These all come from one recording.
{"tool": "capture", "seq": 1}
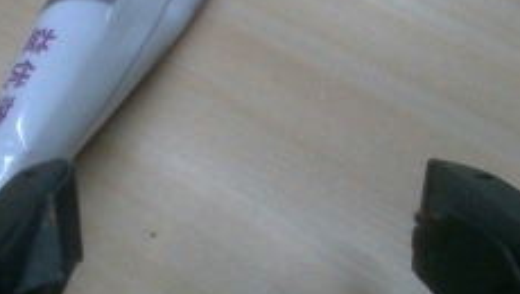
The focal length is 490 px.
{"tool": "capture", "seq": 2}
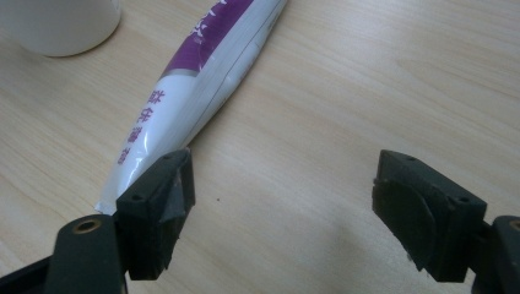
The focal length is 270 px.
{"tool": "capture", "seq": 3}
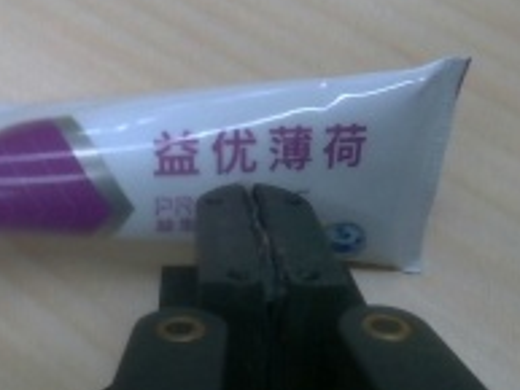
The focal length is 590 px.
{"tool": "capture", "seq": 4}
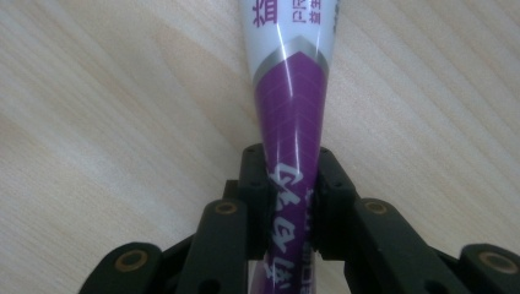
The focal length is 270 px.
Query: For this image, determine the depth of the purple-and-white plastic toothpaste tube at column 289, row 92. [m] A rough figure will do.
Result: The distance between the lens and the purple-and-white plastic toothpaste tube at column 289, row 92 is 0.07 m.
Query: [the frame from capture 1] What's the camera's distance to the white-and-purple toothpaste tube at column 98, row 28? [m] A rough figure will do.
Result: From the look of it, the white-and-purple toothpaste tube at column 98, row 28 is 0.12 m from the camera.
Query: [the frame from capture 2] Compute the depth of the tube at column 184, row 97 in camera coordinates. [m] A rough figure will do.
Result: The camera's distance to the tube at column 184, row 97 comes out to 0.12 m.
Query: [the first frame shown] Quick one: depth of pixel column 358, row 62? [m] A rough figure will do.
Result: The camera is separated from pixel column 358, row 62 by 0.16 m.
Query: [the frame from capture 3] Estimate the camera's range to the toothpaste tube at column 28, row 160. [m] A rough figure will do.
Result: The camera sees the toothpaste tube at column 28, row 160 at a depth of 0.09 m.
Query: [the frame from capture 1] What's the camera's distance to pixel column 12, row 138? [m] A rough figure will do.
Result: In camera coordinates, pixel column 12, row 138 has a depth of 0.10 m.
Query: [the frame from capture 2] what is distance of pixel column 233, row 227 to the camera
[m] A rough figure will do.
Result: Along the camera's viewing axis, pixel column 233, row 227 is 0.13 m out.
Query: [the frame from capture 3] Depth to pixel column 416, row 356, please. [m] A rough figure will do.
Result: The camera depth at pixel column 416, row 356 is 0.07 m.
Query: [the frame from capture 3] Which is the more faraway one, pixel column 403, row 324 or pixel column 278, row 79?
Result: Out of pixel column 403, row 324 and pixel column 278, row 79, the one further from the camera is pixel column 278, row 79.
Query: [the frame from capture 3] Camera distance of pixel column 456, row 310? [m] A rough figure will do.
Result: The distance from the camera to pixel column 456, row 310 is 0.14 m.
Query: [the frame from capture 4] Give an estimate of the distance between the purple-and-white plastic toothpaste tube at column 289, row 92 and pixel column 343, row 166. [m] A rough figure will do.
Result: The Euclidean distance from the purple-and-white plastic toothpaste tube at column 289, row 92 to pixel column 343, row 166 measures 0.06 m.
